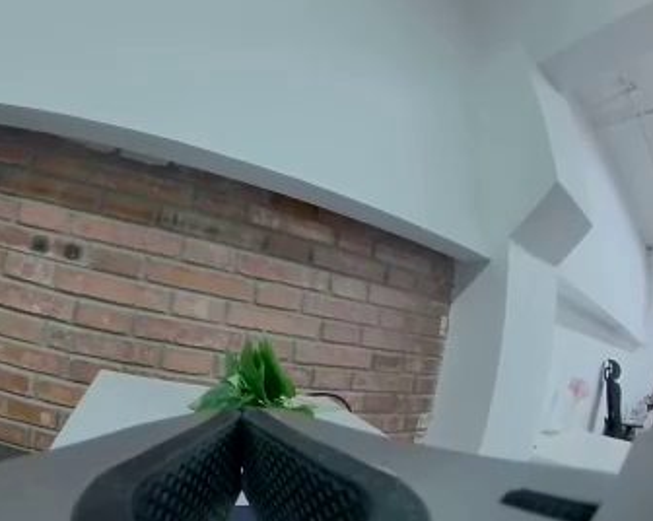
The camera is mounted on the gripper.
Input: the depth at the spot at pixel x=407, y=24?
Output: 0.841m, roughly.
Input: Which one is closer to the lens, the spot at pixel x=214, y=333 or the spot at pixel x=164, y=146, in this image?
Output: It looks like the spot at pixel x=164, y=146 is nearer.
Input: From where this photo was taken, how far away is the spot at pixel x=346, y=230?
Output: 0.762m.
